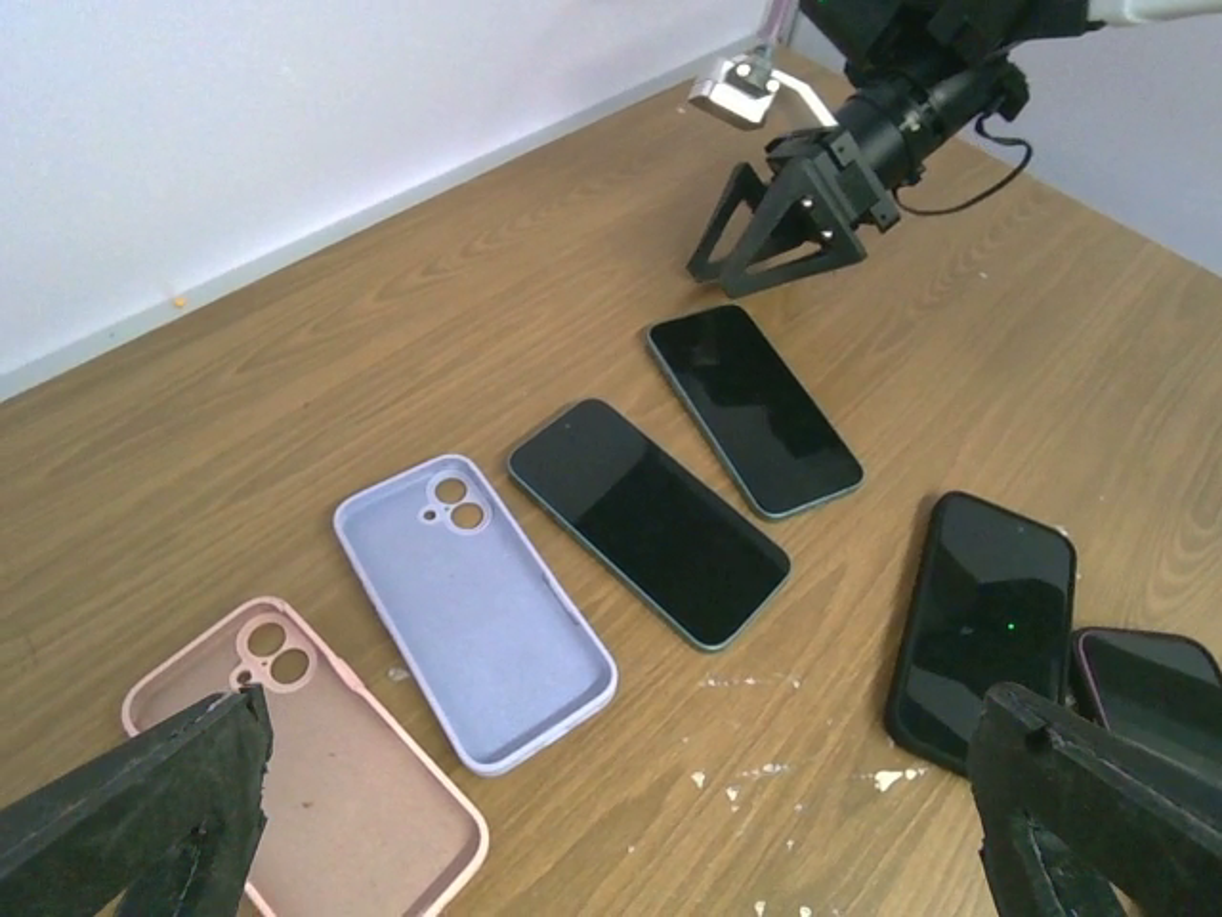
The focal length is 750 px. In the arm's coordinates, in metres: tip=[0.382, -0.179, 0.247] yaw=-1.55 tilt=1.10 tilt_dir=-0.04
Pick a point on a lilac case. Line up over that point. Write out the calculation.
Lilac case: at (506, 660)
Spot straight below the gripper: below the image
Offset right in the image: about -0.022 m
Offset up in the image: about 0.103 m
Image right, in the arm's axes = (cos(yaw), sin(yaw)) = (cos(-1.55), sin(-1.55)) = (0.021, -1.000)
Image up, in the arm's axes = (-sin(yaw), cos(yaw)) = (1.000, 0.021)
Move = offset right * image right + offset up * image up = -0.022 * (0.021, -1.000) + 0.103 * (1.000, 0.021) = (0.103, 0.024) m
New position = tip + move = (0.382, -0.179) + (0.103, 0.024) = (0.485, -0.155) m
Length of the move = sqrt(0.103^2 + 0.024^2) = 0.106 m
Lined up already (within 0.02 m)? 0.106 >= 0.02, so no
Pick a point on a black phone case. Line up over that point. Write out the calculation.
Black phone case: at (905, 740)
Spot straight below the gripper: below the image
Offset right in the image: about 0.156 m
Offset up in the image: about 0.073 m
Image right, in the arm's axes = (cos(yaw), sin(yaw)) = (cos(-1.55), sin(-1.55)) = (0.021, -1.000)
Image up, in the arm's axes = (-sin(yaw), cos(yaw)) = (1.000, 0.021)
Move = offset right * image right + offset up * image up = 0.156 * (0.021, -1.000) + 0.073 * (1.000, 0.021) = (0.076, -0.154) m
New position = tip + move = (0.382, -0.179) + (0.076, -0.154) = (0.458, -0.333) m
Length of the move = sqrt(0.076^2 + (-0.154)^2) = 0.172 m
Lined up already (within 0.02 m)? 0.172 >= 0.02, so no
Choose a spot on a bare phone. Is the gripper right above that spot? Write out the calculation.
Bare phone: at (1148, 686)
Spot straight below the gripper: below the image
Offset right in the image: about 0.282 m
Offset up in the image: about 0.100 m
Image right, in the arm's axes = (cos(yaw), sin(yaw)) = (cos(-1.55), sin(-1.55)) = (0.021, -1.000)
Image up, in the arm's axes = (-sin(yaw), cos(yaw)) = (1.000, 0.021)
Move = offset right * image right + offset up * image up = 0.282 * (0.021, -1.000) + 0.100 * (1.000, 0.021) = (0.106, -0.280) m
New position = tip + move = (0.382, -0.179) + (0.106, -0.280) = (0.488, -0.459) m
Length of the move = sqrt(0.106^2 + (-0.280)^2) = 0.299 m
Lined up (within 0.02 m)? 0.299 >= 0.02, so no
